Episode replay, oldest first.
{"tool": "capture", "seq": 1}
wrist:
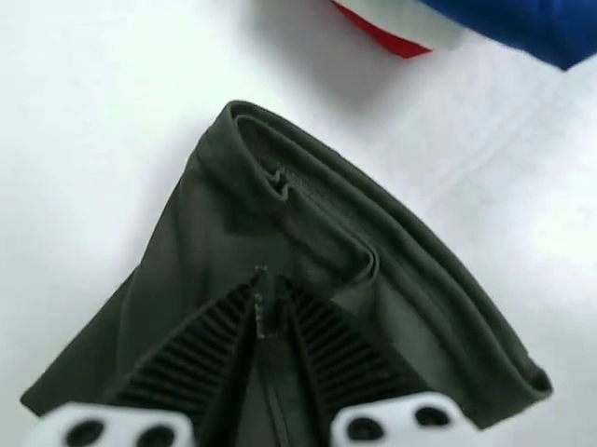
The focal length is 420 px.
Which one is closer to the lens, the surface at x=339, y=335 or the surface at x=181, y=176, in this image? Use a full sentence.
Depth-wise, of the surface at x=339, y=335 and the surface at x=181, y=176, the nearer is the surface at x=339, y=335.
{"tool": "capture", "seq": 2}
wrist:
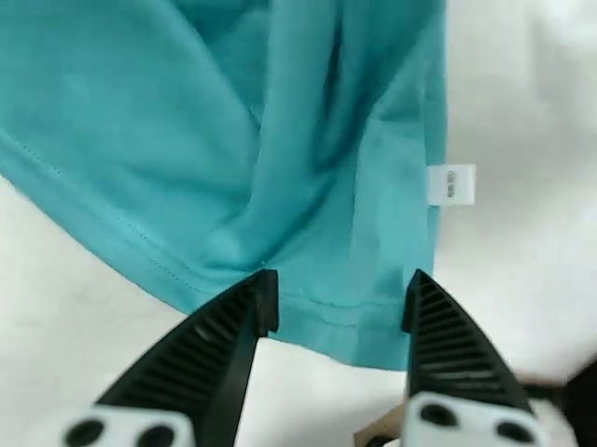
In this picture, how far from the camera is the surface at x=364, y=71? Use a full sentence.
The surface at x=364, y=71 has a depth from the camera of 0.161 m.
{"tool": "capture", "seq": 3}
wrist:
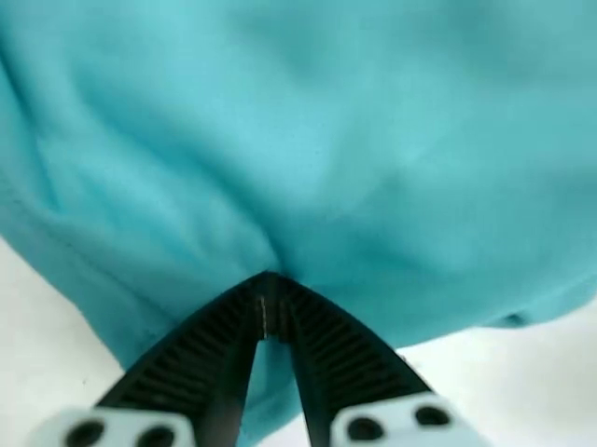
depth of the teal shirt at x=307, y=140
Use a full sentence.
The teal shirt at x=307, y=140 lies at roughly 0.113 m from the camera.
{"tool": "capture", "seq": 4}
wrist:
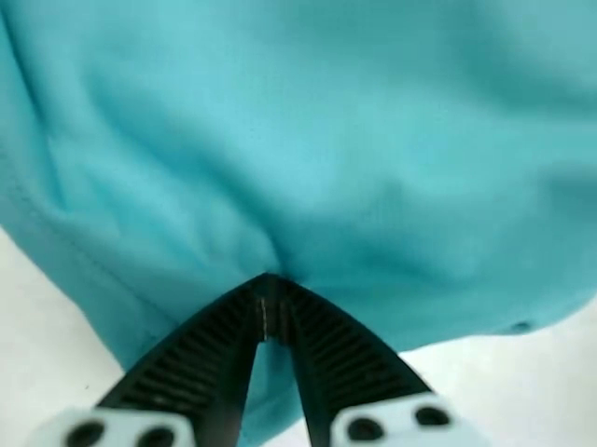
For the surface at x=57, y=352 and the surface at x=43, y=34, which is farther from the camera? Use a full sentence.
Seen from the camera, of the surface at x=57, y=352 and the surface at x=43, y=34 the further one is the surface at x=57, y=352.
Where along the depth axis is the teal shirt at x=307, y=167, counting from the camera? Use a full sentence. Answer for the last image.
The teal shirt at x=307, y=167 lies at roughly 0.109 m from the camera.
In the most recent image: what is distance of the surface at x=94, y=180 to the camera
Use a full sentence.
The range from the camera to the surface at x=94, y=180 is 0.112 m.
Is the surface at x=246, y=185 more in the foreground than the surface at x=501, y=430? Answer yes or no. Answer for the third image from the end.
No.
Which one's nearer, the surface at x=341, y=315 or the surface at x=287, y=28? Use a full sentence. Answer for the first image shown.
From the camera's viewpoint, the closer of the surface at x=341, y=315 and the surface at x=287, y=28 is the surface at x=341, y=315.
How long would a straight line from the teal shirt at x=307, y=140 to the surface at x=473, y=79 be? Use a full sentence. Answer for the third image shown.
distance from the teal shirt at x=307, y=140 to the surface at x=473, y=79 is roughly 0.046 m
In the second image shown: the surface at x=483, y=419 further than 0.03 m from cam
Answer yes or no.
Yes.
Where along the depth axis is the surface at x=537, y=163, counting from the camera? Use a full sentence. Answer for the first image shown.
The surface at x=537, y=163 has a depth from the camera of 0.182 m.
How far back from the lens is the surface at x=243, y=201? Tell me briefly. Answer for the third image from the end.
The depth at the surface at x=243, y=201 is 0.183 m.
